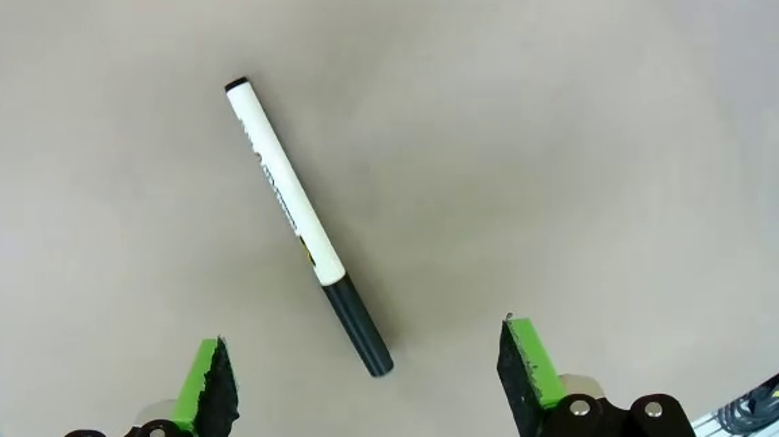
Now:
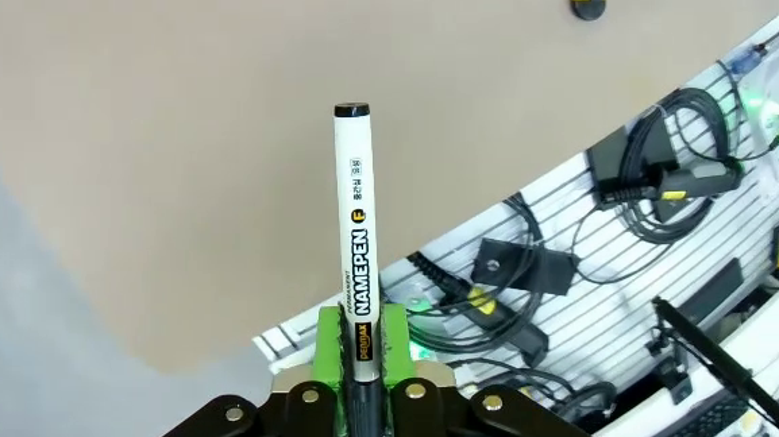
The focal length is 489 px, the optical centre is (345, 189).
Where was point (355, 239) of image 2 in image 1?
moved
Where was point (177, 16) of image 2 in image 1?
[100, 86]
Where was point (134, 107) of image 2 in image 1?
[31, 225]
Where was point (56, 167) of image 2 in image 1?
out of view
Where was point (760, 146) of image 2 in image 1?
out of view
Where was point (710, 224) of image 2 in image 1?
out of view
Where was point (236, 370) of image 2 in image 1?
hidden
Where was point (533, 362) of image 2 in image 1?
out of view
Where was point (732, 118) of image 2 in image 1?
out of view
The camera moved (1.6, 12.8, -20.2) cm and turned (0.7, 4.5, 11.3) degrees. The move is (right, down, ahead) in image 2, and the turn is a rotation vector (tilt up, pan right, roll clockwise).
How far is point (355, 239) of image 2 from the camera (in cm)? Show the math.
Same point in image 1: it moved, so can't triangulate
Depth ≈ 13.1 cm
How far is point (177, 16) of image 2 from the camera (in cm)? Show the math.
Same point in image 1: (100, 86)
Lens distortion: too large to triangulate
Depth ≈ 38.4 cm
